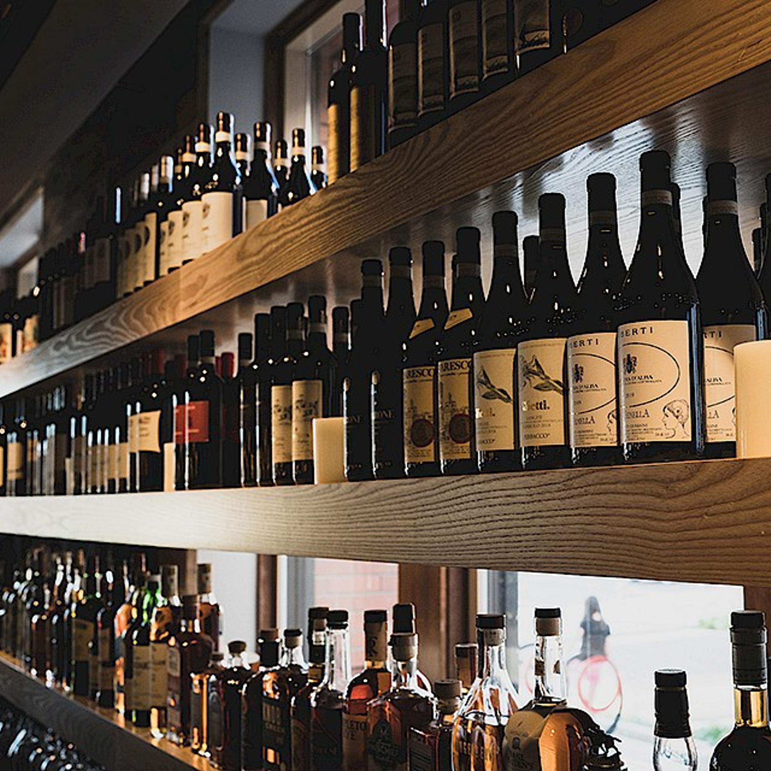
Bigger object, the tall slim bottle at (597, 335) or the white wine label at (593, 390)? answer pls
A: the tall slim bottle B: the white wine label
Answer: A
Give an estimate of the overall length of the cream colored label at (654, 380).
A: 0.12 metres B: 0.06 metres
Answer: A
